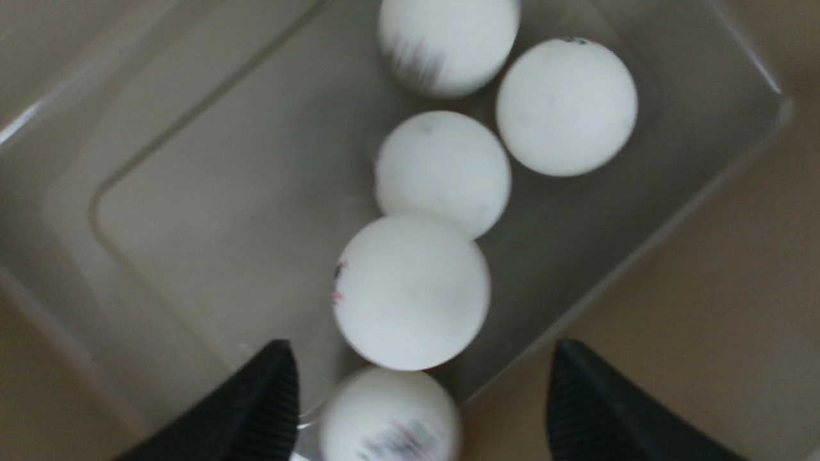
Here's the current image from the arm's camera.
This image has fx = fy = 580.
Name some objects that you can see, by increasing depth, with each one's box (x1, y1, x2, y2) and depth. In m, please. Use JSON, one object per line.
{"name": "white ping pong ball", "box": [334, 214, 491, 370], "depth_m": 0.158}
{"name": "white ping pong ball", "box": [496, 38, 638, 177], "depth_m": 0.162}
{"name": "white ping pong ball", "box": [375, 111, 511, 239], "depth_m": 0.163}
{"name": "white ping pong ball", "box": [319, 367, 461, 461], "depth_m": 0.164}
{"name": "white ping pong ball", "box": [378, 0, 521, 98], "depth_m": 0.164}

